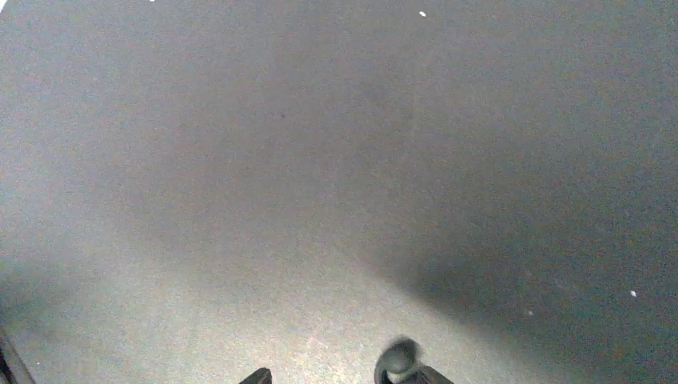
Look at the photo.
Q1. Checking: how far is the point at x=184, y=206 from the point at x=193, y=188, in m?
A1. Around 0.014 meters.

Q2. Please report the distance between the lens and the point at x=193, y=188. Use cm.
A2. Its depth is about 23.9 centimeters.

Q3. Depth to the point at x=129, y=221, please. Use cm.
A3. Maybe 25.7 centimeters.

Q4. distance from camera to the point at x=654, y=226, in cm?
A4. Close to 13.8 centimeters.

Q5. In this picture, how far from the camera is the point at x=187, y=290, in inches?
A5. That's 8.7 inches.

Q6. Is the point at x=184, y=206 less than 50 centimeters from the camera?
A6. yes

